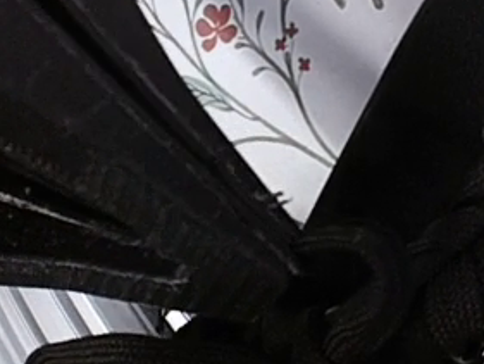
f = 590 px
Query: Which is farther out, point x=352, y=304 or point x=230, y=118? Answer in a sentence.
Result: I think point x=230, y=118.
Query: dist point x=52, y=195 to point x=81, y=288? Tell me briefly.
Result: Approximately 0.6 inches.
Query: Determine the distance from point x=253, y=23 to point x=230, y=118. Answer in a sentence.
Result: I get 1.2 inches.
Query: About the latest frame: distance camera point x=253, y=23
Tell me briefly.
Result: 6.8 inches from the camera.
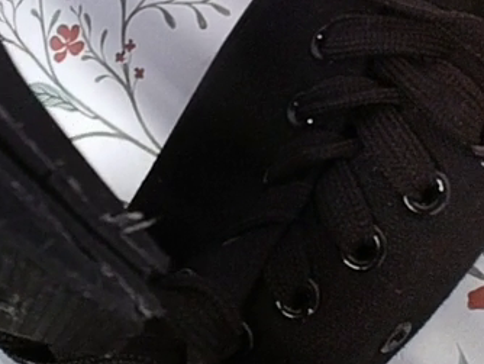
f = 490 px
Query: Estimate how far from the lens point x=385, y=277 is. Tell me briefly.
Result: Depth: 3.6 inches.
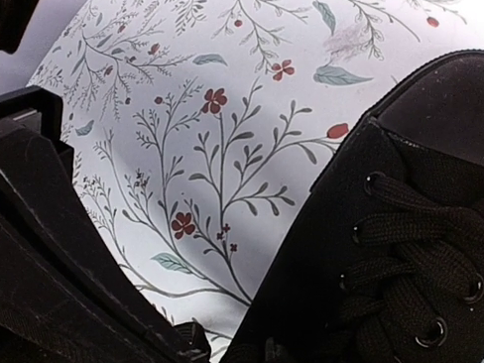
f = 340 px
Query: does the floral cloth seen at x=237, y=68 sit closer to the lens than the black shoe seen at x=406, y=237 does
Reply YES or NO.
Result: NO
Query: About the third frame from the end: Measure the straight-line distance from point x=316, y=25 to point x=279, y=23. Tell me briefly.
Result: Approximately 0.5 inches.
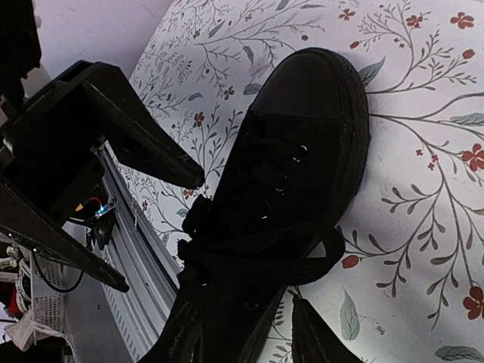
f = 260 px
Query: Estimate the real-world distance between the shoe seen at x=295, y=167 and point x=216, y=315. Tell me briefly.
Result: Best guess: 3.4 inches.
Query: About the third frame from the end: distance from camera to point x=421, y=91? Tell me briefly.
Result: 3.6 inches, roughly.
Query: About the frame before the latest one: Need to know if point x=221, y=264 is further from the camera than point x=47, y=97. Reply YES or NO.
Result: YES
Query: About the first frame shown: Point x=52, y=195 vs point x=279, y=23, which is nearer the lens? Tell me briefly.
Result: Point x=52, y=195, it seems.
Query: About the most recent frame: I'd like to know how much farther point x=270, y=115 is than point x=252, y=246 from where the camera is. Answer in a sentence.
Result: I'd say 1.2 inches.
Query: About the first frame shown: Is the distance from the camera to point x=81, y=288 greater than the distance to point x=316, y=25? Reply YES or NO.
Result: NO
